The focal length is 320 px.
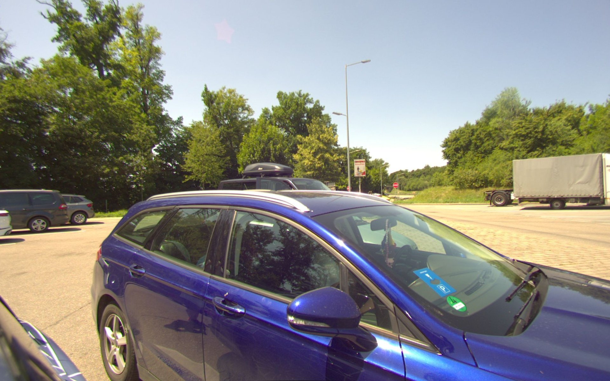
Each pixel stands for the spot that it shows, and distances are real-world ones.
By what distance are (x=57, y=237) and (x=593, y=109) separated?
5092 centimetres

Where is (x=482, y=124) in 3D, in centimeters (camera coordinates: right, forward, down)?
(2863, 4991, -993)

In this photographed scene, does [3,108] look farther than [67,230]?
Yes

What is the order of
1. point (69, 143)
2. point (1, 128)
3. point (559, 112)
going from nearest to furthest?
point (1, 128) < point (69, 143) < point (559, 112)

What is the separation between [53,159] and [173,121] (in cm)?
2075

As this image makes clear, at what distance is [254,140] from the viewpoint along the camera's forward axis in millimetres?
37181

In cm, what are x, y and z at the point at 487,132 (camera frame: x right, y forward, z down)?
(2870, 4851, -853)

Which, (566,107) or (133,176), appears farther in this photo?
(566,107)

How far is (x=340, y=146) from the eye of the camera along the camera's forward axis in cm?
2443

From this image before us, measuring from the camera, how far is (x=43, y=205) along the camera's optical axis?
1278cm

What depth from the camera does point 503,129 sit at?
46671mm

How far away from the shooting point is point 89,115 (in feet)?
90.8

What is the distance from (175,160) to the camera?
36.8m

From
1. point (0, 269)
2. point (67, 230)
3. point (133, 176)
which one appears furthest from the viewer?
point (133, 176)

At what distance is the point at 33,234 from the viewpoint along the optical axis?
494 inches

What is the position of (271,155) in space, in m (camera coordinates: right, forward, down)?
(-3.15, 34.71, -3.58)

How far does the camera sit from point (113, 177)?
27869mm

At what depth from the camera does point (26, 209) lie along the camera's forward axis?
40.7 feet

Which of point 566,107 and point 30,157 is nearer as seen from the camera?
point 30,157

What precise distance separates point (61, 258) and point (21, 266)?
32.7 inches

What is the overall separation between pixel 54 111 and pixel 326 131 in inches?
906

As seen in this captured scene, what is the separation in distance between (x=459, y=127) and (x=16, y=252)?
53.6 meters

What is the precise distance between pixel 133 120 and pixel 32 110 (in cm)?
784
